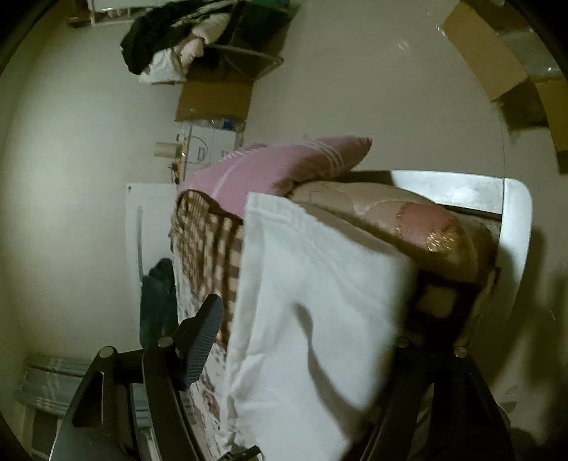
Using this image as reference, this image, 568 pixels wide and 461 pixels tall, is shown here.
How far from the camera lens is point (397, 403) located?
4.4 centimetres

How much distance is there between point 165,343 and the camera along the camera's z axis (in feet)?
0.23

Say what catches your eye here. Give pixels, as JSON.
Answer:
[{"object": "pink pillow", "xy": [280, 165]}, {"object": "long white strip", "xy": [320, 301]}]

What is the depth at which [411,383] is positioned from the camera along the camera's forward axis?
0.05 m

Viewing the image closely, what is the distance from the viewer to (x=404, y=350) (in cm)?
6.8

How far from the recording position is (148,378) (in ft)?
0.16
